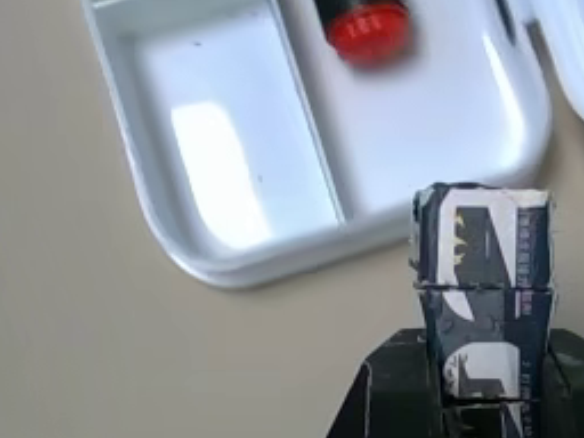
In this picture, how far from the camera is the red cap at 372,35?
Maybe 18.6 cm.
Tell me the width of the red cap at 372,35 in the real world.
Maybe 1.7 cm.
